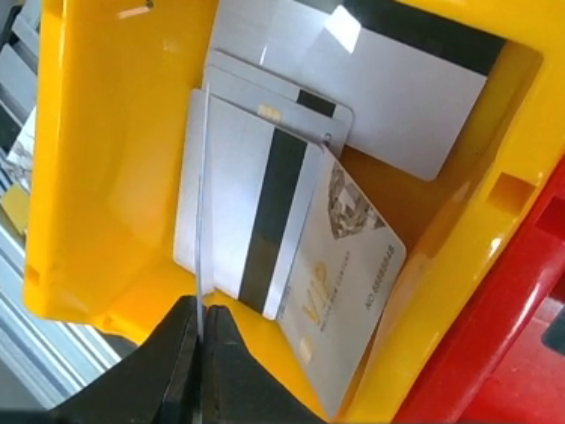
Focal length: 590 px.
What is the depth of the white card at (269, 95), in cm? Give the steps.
Real span ~ 5.3 cm
Edge pixels: (208, 65), (347, 134)
Span in pixels = sqrt((347 - 208)**2 + (134 - 65)**2) = 155 px
Depth = focal length * real span / span in pixels = 590 * 5.3 / 155 = 20.2 cm
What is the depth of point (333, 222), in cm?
19.2
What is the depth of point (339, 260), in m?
0.192
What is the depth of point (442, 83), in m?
0.170
